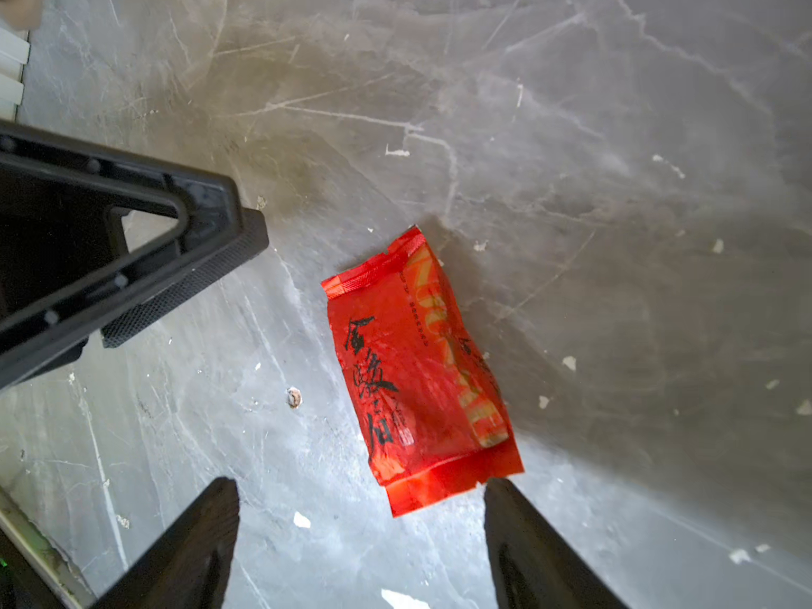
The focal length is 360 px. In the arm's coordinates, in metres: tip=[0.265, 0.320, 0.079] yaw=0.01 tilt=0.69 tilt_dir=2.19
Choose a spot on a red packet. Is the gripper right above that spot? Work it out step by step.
Red packet: pixel (430, 409)
Spot straight below the gripper: (407, 447)
Offset right in the picture ≈ 0.008 m
Offset up in the picture ≈ 0.014 m
Picture right, in the arm's axes = (cos(yaw), sin(yaw)) = (cos(0.01), sin(0.01)) = (1.000, 0.010)
Picture up, in the arm's axes = (-sin(yaw), cos(yaw)) = (-0.010, 1.000)
Move = offset right * picture right + offset up * picture up = 0.008 * (1.000, 0.010) + 0.014 * (-0.010, 1.000) = (0.008, 0.014) m
Target = tip + move = (0.265, 0.320) + (0.008, 0.014) = (0.273, 0.334) m
Distance to move = sqrt(0.008^2 + 0.014^2) = 0.016 m
Lined up (within 0.02 m)? 0.016 < 0.02, so yes
